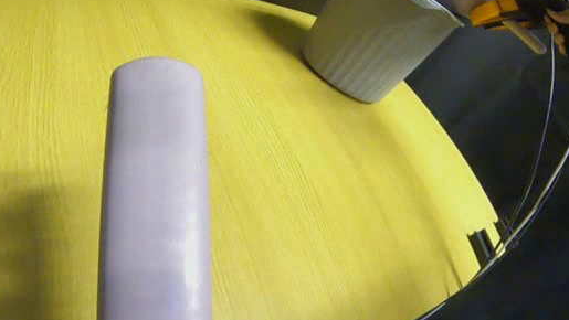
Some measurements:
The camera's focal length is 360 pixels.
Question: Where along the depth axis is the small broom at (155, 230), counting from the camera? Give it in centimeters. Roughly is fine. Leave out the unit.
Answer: 10

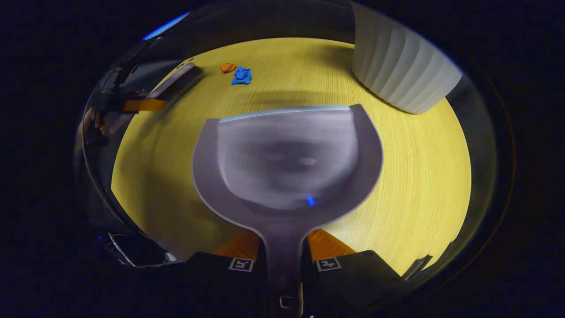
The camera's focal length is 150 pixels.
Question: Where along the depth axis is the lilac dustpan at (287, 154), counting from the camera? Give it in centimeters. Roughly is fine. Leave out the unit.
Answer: 16

